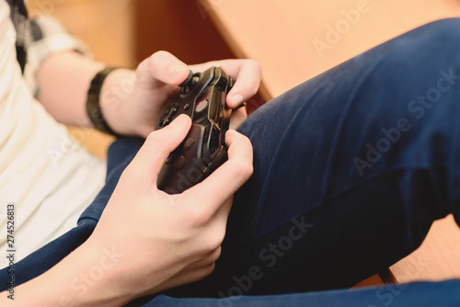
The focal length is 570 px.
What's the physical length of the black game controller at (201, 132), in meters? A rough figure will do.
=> ~0.13 m.
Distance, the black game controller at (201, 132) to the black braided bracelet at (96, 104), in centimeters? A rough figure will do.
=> ~27 cm.
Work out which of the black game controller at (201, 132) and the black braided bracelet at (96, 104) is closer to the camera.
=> The black game controller.
